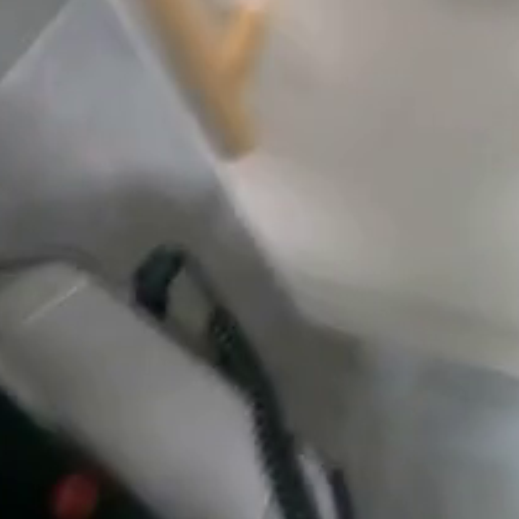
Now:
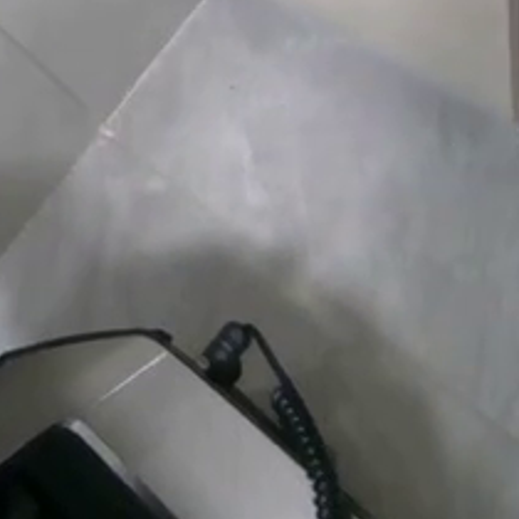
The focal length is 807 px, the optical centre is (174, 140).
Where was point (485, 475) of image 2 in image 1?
[420, 404]
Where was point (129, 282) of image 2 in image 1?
[53, 217]
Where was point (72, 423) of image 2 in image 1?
out of view
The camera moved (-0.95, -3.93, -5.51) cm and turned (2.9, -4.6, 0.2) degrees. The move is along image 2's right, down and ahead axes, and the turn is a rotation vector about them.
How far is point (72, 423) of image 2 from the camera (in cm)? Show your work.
Match in image 1: out of view, so can't triangulate
Depth ≈ 69.1 cm
